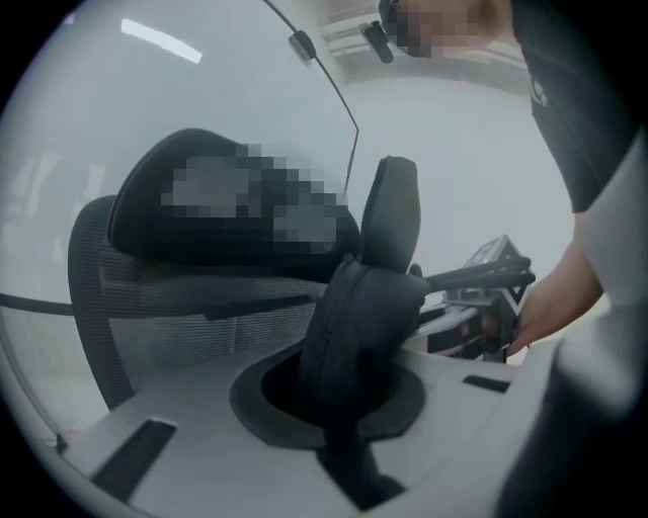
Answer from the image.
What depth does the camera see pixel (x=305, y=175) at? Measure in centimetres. The depth is 42.6 centimetres.
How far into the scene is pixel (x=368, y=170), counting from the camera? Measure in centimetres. Depth: 76.9 centimetres.
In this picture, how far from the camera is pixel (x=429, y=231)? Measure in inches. It's 24.5 inches away.
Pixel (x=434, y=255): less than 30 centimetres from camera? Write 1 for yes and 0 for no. 0
